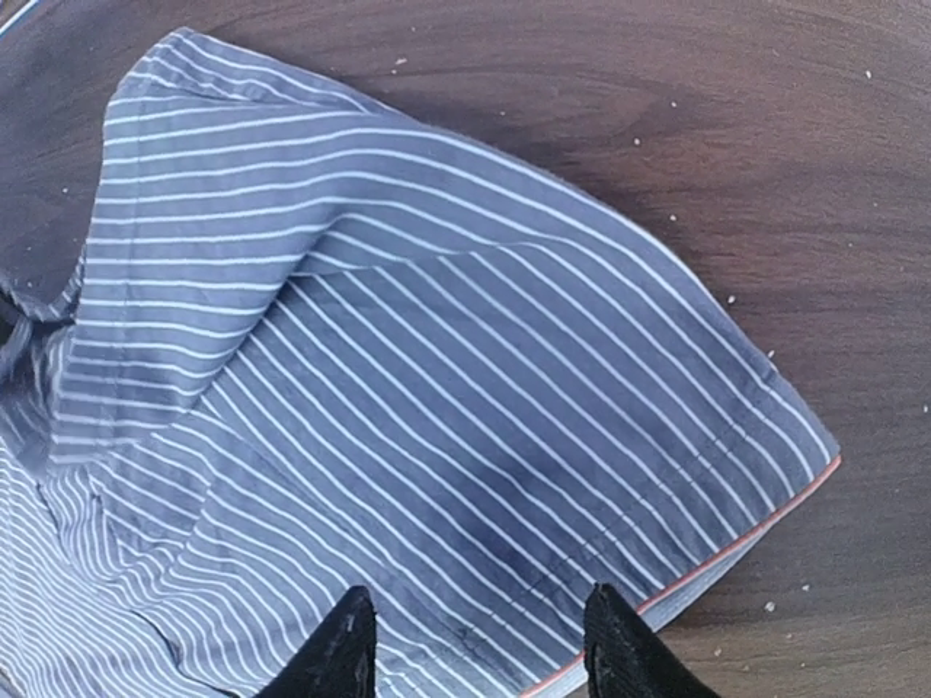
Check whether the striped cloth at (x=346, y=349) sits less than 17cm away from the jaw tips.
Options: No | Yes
Yes
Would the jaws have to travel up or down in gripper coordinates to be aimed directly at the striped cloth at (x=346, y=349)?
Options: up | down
up
